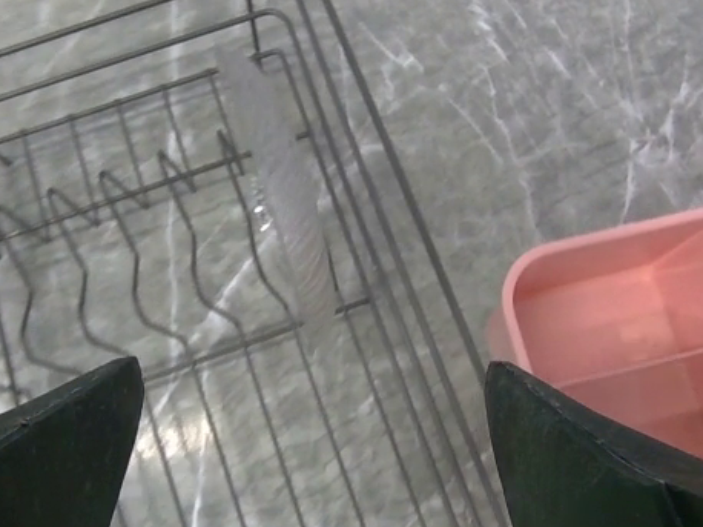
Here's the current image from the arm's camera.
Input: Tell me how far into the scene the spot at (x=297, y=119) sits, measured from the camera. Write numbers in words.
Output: forty centimetres
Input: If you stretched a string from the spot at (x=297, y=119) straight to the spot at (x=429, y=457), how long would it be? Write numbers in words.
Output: twenty-three centimetres
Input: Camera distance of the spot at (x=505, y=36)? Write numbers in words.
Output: forty-one centimetres
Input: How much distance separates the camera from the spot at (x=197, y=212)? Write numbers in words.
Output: thirty-eight centimetres
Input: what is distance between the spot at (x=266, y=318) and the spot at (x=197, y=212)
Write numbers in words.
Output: eight centimetres
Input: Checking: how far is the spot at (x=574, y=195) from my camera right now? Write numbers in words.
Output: thirty-eight centimetres
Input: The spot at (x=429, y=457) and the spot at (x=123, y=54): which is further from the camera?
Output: the spot at (x=123, y=54)
